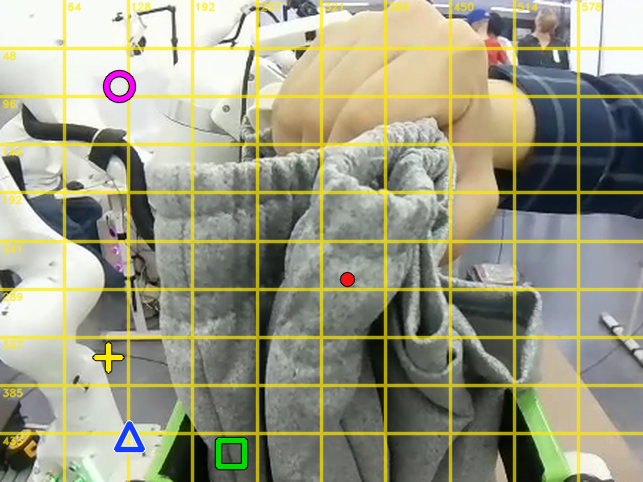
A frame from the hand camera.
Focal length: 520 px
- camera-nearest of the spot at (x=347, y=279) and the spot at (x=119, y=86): spot at (x=347, y=279)
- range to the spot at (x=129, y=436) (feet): 2.7
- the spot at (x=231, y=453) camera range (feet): 0.4
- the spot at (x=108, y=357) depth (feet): 8.2
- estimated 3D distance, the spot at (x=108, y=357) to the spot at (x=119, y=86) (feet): 4.6
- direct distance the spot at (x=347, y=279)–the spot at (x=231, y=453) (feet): 0.2
